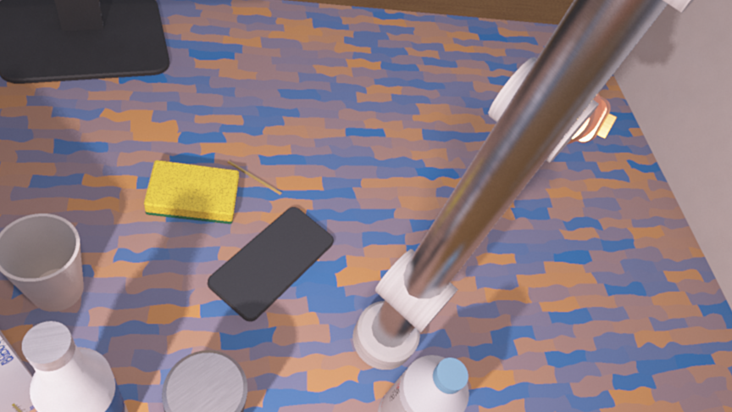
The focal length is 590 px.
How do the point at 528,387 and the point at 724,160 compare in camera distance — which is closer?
the point at 528,387

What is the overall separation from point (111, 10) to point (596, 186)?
792 mm

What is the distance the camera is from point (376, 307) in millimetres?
691

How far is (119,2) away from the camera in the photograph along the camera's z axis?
35.56 inches

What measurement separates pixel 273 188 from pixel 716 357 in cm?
64.3

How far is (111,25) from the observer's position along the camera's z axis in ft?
2.867

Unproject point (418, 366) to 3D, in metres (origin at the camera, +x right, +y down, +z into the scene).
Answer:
(0.051, 0.157, 0.576)

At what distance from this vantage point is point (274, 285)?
707 mm

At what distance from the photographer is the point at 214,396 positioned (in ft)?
1.723

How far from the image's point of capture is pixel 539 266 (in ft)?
2.687

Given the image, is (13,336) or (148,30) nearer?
(13,336)

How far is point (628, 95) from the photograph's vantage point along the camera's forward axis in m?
1.061

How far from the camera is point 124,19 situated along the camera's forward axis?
34.90 inches

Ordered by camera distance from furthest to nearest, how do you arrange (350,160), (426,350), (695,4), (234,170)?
1. (695,4)
2. (350,160)
3. (234,170)
4. (426,350)

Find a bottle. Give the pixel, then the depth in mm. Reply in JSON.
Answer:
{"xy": [428, 391], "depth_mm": 552}

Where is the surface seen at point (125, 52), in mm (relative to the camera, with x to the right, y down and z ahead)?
(-345, -220, 851)

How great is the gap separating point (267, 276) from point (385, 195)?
211mm

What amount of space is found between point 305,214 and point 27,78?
41.4 centimetres

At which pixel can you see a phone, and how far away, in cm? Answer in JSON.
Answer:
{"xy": [270, 264], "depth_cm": 72.1}

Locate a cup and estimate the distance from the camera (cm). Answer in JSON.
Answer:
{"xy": [41, 257], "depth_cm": 63.9}
